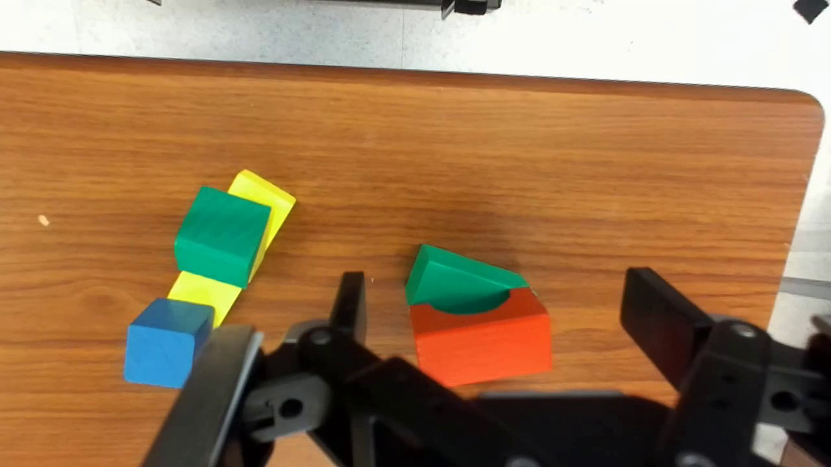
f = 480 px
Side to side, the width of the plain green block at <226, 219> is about 0.029m.
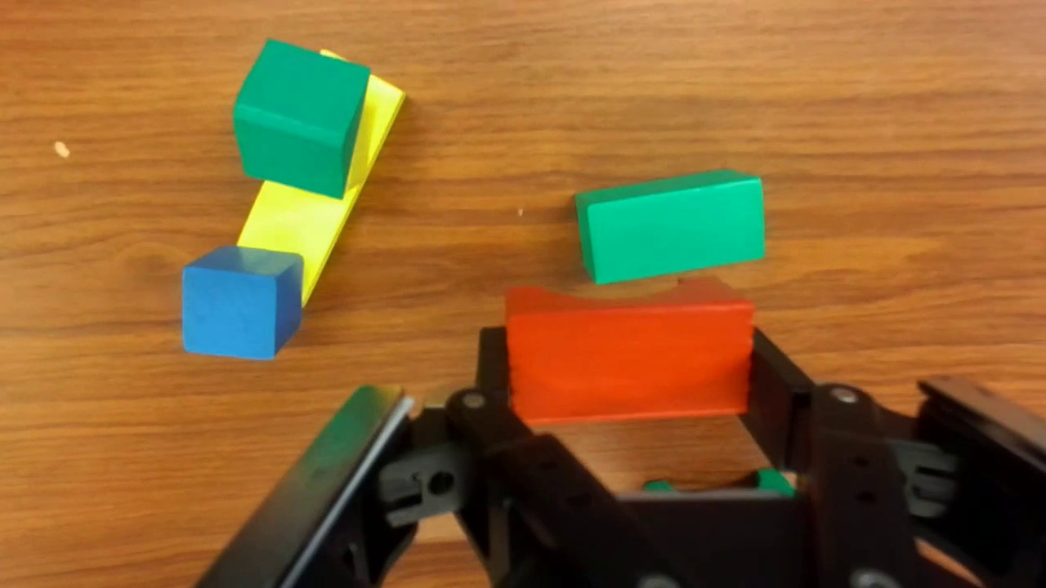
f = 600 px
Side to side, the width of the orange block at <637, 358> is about 0.031m.
